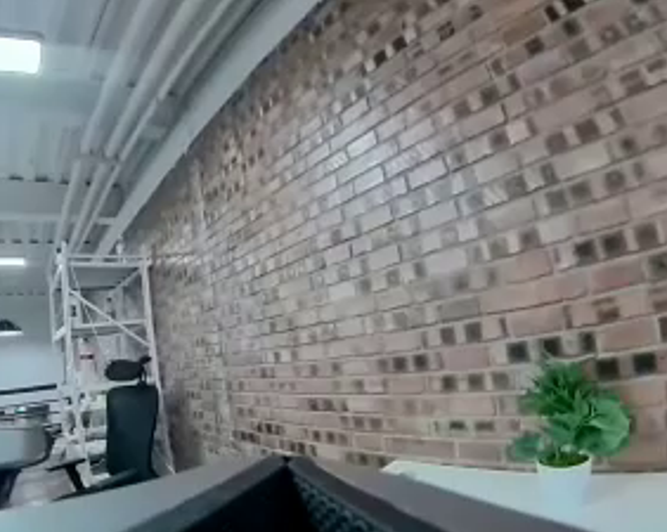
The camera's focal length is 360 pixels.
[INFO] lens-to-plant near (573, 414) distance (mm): 555
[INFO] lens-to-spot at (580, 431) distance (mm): 552
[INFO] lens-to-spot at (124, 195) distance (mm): 3057
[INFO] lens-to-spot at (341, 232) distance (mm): 1151
